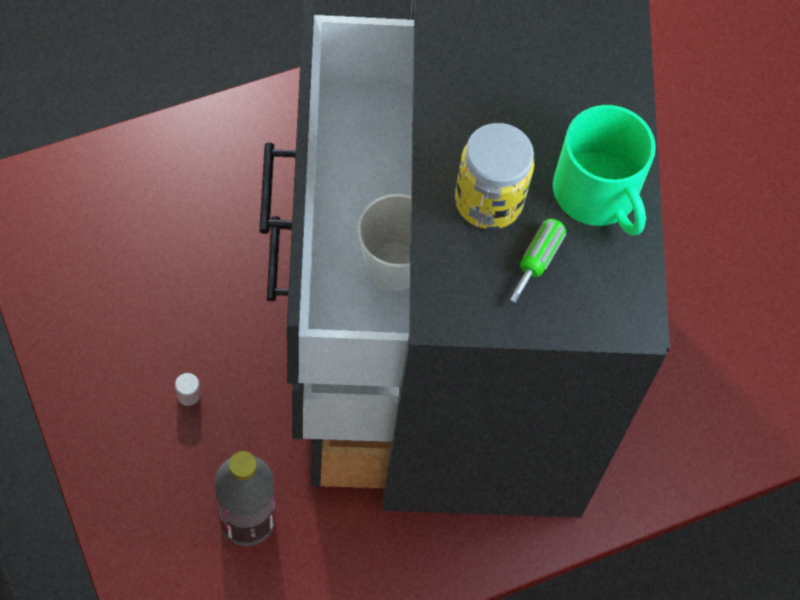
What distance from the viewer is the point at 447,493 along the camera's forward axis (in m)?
1.95

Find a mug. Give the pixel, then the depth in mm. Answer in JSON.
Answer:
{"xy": [605, 156], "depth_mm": 1647}

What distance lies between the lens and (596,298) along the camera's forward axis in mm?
1582

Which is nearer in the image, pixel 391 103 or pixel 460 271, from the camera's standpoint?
pixel 460 271

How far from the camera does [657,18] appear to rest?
2.36m

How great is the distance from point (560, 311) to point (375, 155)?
356 mm

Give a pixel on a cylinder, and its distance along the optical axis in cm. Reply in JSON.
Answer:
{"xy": [187, 389], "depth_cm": 202.7}

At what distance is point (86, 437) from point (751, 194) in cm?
95.7

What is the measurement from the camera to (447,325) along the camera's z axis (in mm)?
1561

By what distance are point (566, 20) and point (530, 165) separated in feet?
0.85

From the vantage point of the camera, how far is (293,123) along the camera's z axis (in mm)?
2245

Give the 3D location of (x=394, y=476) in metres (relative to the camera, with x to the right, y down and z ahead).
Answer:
(-0.006, 0.206, 1.896)

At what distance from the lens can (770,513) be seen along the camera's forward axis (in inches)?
111.19

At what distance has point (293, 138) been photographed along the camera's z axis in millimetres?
2234

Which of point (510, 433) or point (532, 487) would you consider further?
point (532, 487)

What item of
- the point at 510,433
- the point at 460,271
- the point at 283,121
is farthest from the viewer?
the point at 283,121

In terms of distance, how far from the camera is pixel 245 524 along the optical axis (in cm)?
190.5

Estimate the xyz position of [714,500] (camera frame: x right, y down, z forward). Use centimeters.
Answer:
(39.7, 25.3, 204.5)

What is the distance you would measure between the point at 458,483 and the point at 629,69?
0.54 m
